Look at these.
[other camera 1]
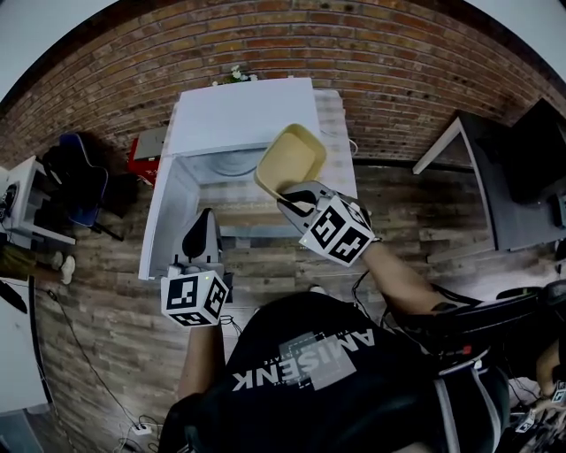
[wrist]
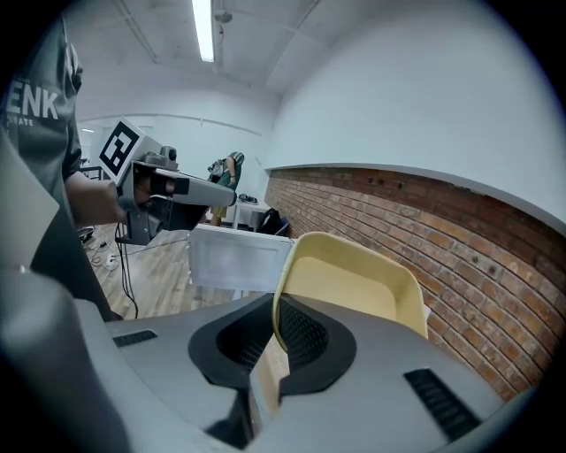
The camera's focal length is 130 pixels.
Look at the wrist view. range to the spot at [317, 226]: 1.11 meters
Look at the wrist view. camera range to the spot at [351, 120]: 0.66 meters
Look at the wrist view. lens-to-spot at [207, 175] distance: 2.33 meters
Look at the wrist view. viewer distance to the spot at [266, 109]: 2.12 meters
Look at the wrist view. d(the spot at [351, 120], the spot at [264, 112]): 2.28 meters
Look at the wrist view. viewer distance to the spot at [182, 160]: 2.06 meters
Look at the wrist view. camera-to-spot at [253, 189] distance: 2.66 meters
